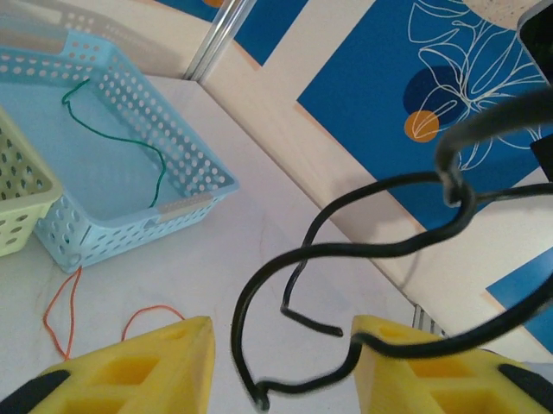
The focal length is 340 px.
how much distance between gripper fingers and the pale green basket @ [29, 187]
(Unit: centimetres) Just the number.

27.2

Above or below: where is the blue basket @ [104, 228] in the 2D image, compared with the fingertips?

above

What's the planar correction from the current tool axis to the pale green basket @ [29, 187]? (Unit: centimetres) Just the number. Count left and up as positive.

(20.2, -3.1)

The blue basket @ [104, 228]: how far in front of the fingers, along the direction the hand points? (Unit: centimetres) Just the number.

15.6

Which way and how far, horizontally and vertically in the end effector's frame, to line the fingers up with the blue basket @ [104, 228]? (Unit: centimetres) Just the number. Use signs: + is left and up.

(13.5, -5.5)

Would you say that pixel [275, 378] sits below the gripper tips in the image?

yes

